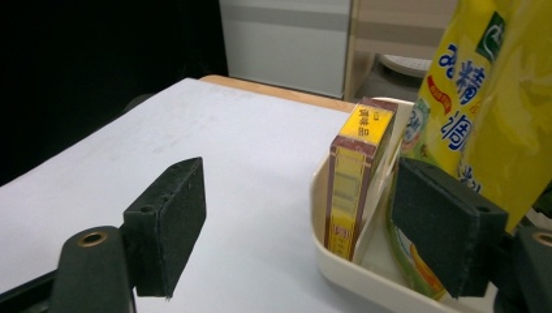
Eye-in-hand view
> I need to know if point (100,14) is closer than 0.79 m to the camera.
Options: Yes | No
No
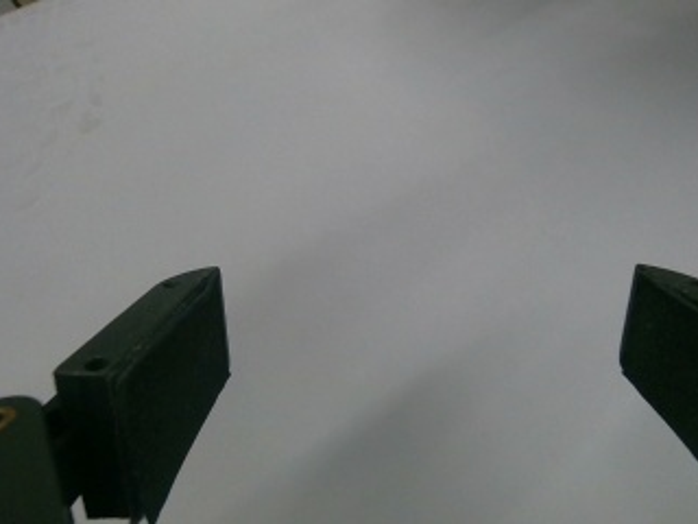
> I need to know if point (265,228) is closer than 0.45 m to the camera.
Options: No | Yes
Yes
